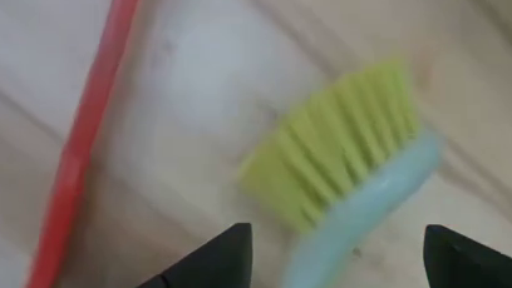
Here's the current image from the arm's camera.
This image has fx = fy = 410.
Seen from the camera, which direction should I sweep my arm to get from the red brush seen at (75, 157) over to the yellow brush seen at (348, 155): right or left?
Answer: right
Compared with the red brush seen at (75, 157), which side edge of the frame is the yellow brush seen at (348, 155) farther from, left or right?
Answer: left
